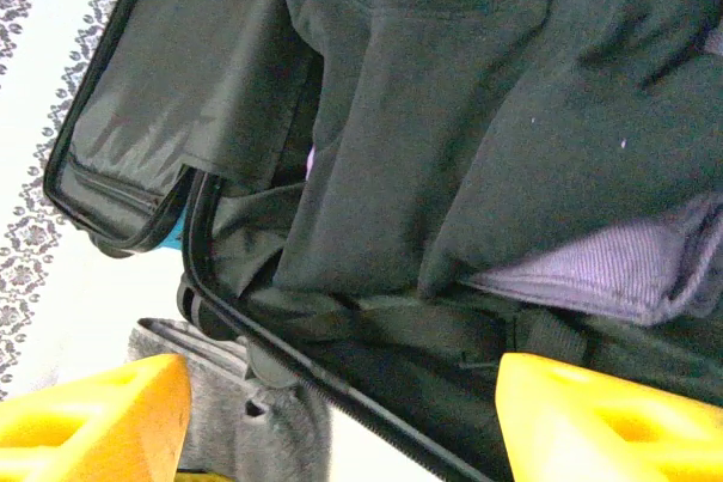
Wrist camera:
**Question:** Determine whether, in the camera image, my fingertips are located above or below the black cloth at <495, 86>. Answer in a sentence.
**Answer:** The fingertips appear below the black cloth at <495, 86> in the camera image.

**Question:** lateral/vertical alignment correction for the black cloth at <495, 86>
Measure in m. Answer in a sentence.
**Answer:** Depth aside, aligning with the black cloth at <495, 86> needs a move of 0.070 m right and 0.026 m up.

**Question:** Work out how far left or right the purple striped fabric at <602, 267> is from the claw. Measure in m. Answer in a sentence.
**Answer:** The side offset from the fingertips to the purple striped fabric at <602, 267> works out to 0.086 m right.

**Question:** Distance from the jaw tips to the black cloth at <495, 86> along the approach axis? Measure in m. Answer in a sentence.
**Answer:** The fingertips would draw level with the black cloth at <495, 86> after a forward move of 0.145 m.

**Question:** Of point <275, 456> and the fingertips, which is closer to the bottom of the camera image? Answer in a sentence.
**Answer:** Point <275, 456> is closer to the bottom edge than the fingertips.

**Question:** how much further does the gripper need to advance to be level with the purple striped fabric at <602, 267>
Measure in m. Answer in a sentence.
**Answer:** In the gripper's forward direction, the gap from the tips to the purple striped fabric at <602, 267> measures 0.060 m.

